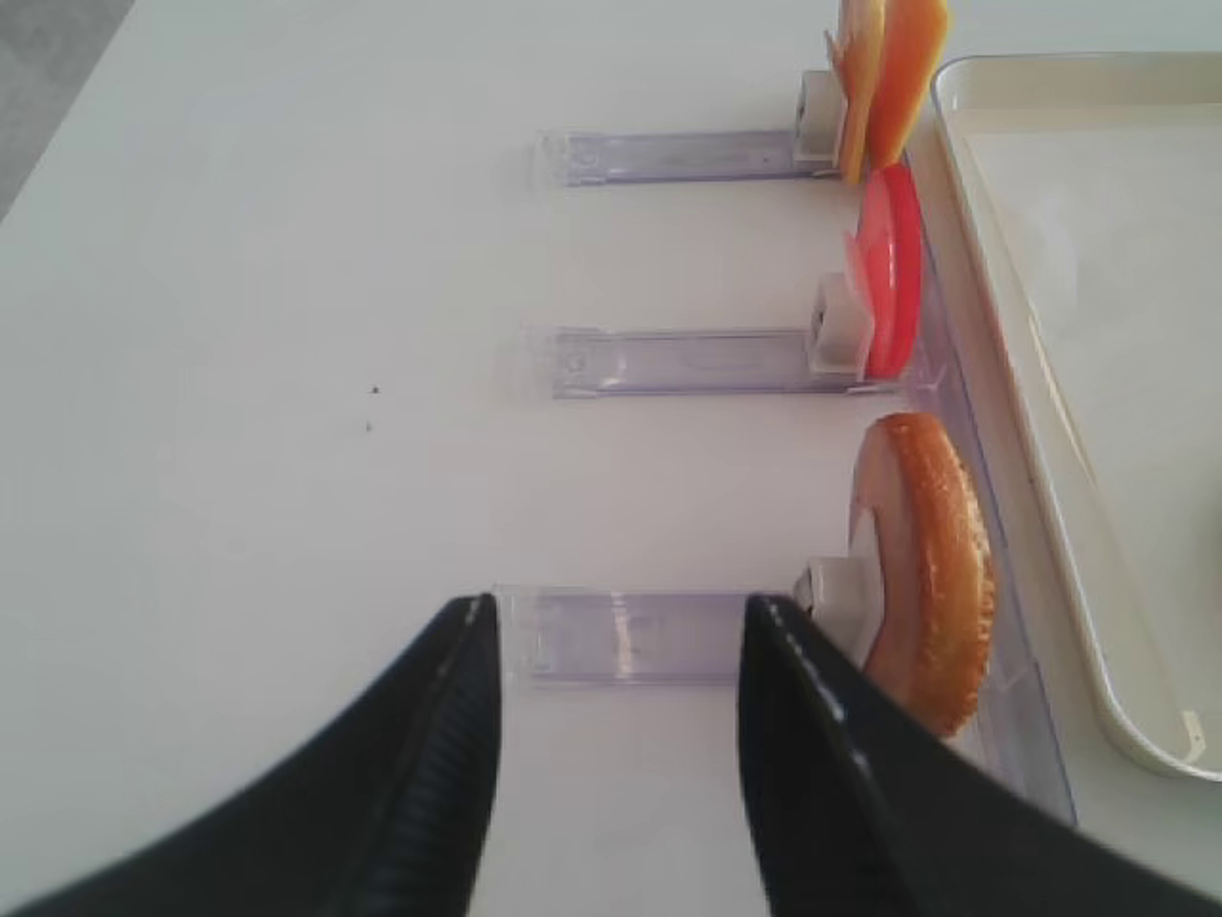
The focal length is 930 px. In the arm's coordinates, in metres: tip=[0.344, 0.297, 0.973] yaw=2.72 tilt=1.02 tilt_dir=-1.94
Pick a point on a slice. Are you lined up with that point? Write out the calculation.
Slice: at (927, 660)
Where the gripper would land, going straight down: (670, 908)
Error right in the picture ≈ 0.070 m
Error up in the picture ≈ 0.042 m
Picture right, in the arm's axes = (cos(yaw), sin(yaw)) = (cos(2.72), sin(2.72)) = (-0.912, 0.409)
Picture up, in the arm's axes = (-sin(yaw), cos(yaw)) = (-0.409, -0.912)
Move = error right × picture right + error up × picture up = 0.070 × (-0.912, 0.409) + 0.042 × (-0.409, -0.912) = (-0.081, -0.010) m
Target = tip + move = (0.344, 0.297) + (-0.081, -0.010) = (0.263, 0.287) m
Distance to move = √((-0.081)² + (-0.010)²) = 0.082 m
Lined up (within 0.02 m)? 0.082 ≥ 0.02, so no
